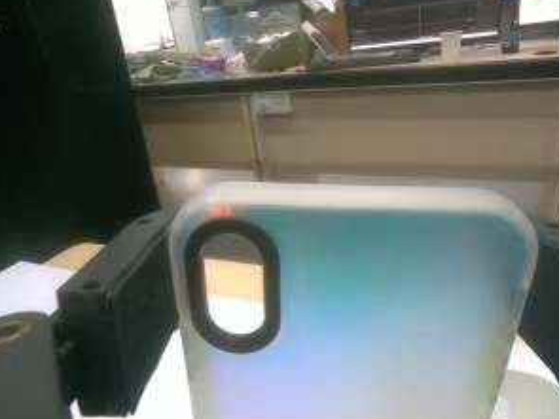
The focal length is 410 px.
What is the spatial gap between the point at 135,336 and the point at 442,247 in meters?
0.055

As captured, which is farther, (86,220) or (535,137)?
(86,220)

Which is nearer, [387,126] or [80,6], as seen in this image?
[80,6]

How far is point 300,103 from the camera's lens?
161.5 cm

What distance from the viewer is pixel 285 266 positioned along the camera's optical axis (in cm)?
7.2

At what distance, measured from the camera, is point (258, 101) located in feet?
5.470

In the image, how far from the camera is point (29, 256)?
4.623 ft

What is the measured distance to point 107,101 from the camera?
4.550 ft

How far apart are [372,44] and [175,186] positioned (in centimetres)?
159.5

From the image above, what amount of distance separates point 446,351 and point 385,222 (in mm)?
29

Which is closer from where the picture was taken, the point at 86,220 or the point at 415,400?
the point at 415,400

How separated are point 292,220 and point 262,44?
1.735 metres

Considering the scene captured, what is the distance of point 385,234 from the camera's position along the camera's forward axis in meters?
0.068

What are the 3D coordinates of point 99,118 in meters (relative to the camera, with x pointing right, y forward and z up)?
(-0.606, 1.420, 0.309)

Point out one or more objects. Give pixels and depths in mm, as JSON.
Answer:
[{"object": "phone case", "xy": [357, 317], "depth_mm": 74}]

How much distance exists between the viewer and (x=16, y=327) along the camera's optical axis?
2.57 inches

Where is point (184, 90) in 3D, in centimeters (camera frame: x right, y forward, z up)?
(-35.6, 157.6, 45.4)

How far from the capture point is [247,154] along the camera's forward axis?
182.2 centimetres
